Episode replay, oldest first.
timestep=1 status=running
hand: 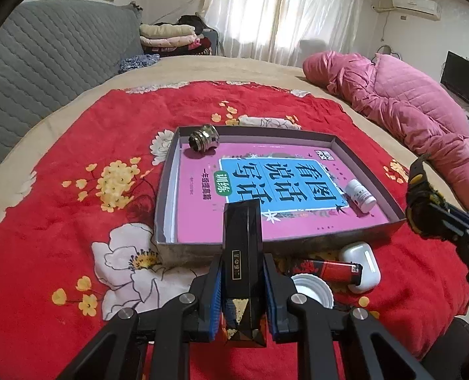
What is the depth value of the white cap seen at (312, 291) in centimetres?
16.5 centimeters
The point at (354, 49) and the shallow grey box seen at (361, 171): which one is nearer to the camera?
the shallow grey box seen at (361, 171)
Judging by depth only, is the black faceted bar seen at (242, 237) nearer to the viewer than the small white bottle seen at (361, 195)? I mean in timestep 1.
yes
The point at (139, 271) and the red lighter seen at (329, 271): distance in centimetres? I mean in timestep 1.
17.7 centimeters
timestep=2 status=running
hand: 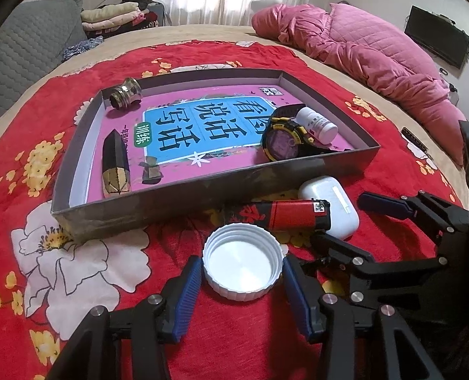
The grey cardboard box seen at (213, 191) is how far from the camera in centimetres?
13.5 centimeters
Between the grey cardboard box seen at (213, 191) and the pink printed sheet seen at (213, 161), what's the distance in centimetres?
4.7 centimeters
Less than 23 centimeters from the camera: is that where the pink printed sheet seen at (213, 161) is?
yes
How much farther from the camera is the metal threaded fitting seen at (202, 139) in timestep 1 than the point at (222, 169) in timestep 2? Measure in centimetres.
11.5 centimeters
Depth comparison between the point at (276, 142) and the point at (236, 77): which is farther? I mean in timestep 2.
the point at (236, 77)
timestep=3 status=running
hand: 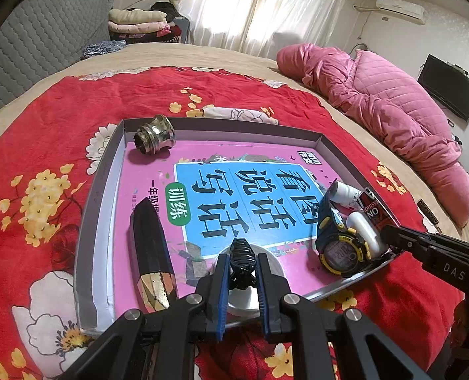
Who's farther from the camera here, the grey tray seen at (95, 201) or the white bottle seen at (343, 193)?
the white bottle
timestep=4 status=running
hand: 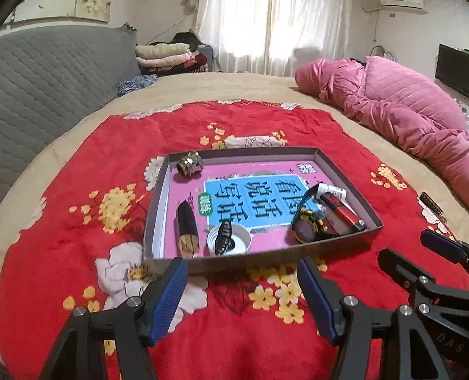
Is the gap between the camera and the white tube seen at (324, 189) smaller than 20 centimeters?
no
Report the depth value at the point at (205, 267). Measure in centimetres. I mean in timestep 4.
19.7 centimeters
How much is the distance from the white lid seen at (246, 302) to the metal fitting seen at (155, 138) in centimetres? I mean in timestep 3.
17.0 centimeters
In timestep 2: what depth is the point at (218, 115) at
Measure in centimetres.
22.6 centimeters
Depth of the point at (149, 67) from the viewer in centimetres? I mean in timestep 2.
32.5 centimeters
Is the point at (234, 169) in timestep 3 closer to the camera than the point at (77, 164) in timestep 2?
no
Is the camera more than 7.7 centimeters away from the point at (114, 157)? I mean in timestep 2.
yes
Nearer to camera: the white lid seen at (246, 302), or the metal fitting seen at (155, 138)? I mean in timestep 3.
the white lid
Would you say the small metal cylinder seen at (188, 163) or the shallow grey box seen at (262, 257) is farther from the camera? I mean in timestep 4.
the small metal cylinder
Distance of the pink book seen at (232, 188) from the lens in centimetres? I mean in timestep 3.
20.1 centimeters
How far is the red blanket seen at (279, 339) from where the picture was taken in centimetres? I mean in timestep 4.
14.9 centimeters
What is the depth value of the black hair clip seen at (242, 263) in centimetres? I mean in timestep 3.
10.9 centimeters
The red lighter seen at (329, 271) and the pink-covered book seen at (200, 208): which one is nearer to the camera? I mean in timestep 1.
the red lighter
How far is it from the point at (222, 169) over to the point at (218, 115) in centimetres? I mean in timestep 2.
9.0 centimeters
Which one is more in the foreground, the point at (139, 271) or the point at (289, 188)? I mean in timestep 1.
the point at (139, 271)
